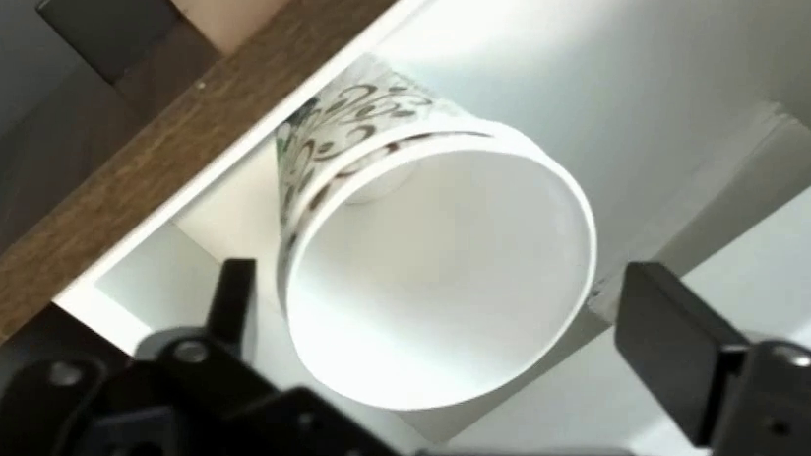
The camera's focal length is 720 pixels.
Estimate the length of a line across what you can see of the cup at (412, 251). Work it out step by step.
Actual size ≈ 8.3 cm
Endpoints: (340, 392), (480, 119)
Size in the image = √((480 - 340)² + (392 - 119)²) = 307 px
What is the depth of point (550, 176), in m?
0.195
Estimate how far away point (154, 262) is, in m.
0.273
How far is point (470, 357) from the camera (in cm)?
21.2
